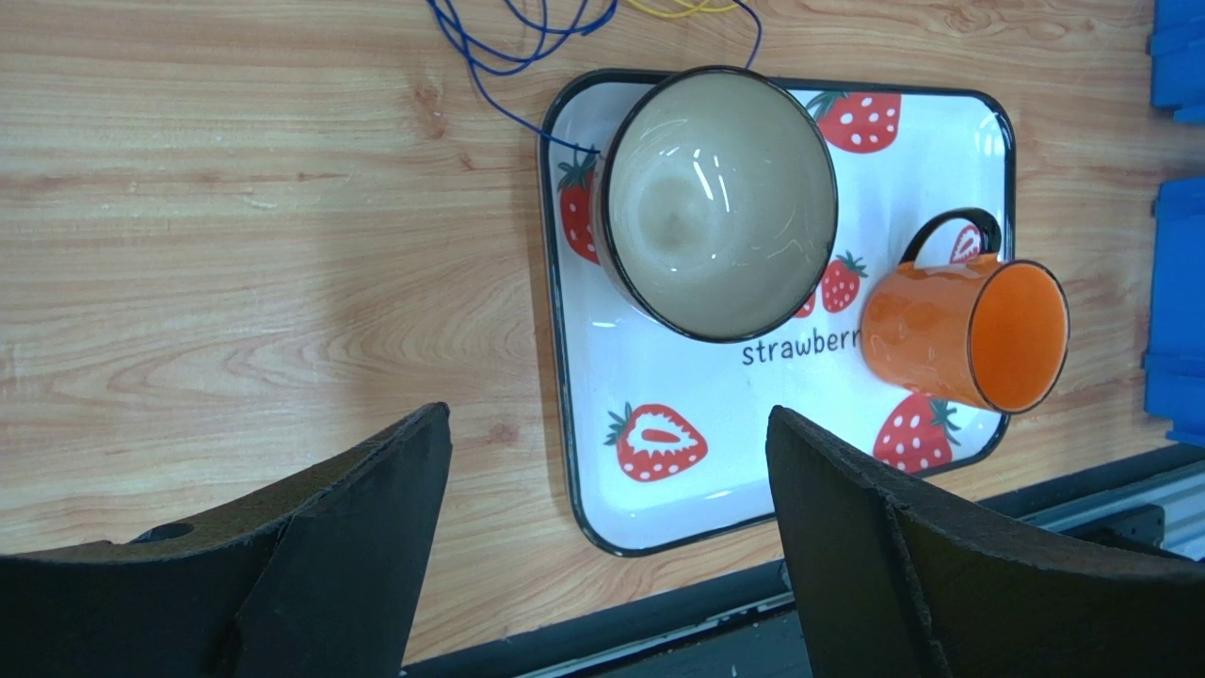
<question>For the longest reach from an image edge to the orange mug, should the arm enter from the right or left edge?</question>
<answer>left</answer>
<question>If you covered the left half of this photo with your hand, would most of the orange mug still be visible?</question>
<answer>yes</answer>
